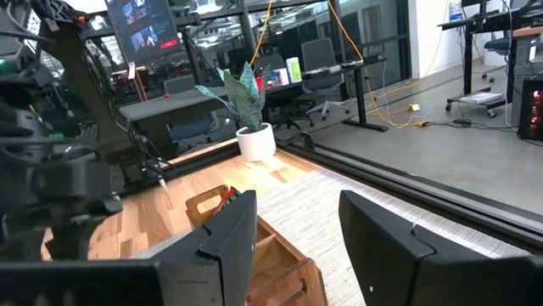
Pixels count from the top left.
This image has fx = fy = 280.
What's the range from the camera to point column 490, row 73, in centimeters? 374.5 cm
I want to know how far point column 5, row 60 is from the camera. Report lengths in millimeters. 291 mm
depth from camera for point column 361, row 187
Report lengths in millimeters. 476 mm
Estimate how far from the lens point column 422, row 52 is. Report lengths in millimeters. 4352 mm
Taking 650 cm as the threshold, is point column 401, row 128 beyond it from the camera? no
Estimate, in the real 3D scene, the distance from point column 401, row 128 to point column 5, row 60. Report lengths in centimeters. 321.1 cm
